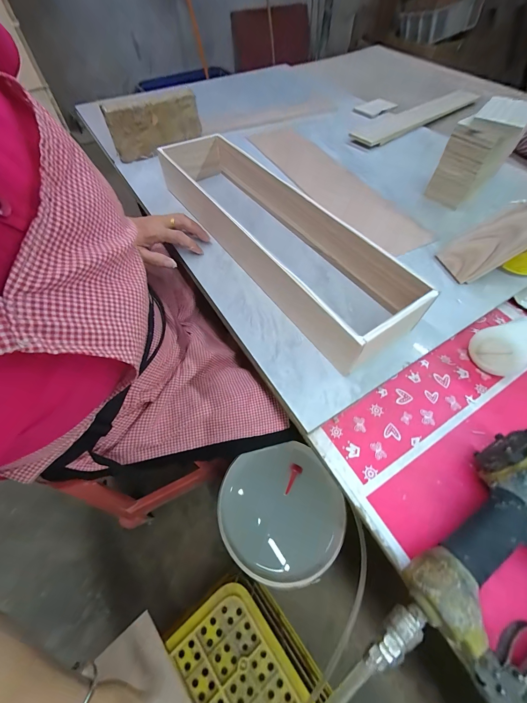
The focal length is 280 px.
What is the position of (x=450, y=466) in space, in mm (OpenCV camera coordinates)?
(210, 130, 311)

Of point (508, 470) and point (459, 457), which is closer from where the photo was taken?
point (508, 470)

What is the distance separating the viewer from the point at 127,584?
0.785 m

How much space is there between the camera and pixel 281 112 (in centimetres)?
88.1

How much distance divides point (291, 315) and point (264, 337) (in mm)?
56

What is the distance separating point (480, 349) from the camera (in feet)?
1.217

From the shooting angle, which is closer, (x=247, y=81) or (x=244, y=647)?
(x=244, y=647)

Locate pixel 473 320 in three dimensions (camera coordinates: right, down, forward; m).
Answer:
(0.313, -0.046, 0.412)

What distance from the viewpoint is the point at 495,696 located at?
203 mm

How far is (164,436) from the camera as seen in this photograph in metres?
0.399

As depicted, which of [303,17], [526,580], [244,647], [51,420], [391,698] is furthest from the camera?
[303,17]

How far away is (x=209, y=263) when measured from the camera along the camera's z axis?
1.602 feet

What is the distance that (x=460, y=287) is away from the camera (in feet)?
1.462

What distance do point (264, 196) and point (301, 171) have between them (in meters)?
0.205

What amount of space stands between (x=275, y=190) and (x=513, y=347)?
43.6 cm

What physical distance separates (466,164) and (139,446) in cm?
72.5

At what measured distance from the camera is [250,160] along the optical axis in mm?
530

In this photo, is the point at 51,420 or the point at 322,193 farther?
the point at 322,193

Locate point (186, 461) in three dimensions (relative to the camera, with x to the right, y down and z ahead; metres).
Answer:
(-0.244, 0.345, 0.868)

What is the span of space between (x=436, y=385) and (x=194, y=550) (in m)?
0.827

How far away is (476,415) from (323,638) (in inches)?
30.73

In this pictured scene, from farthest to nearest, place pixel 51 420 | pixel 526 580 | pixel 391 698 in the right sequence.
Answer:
pixel 391 698
pixel 526 580
pixel 51 420

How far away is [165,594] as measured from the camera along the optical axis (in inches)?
29.87
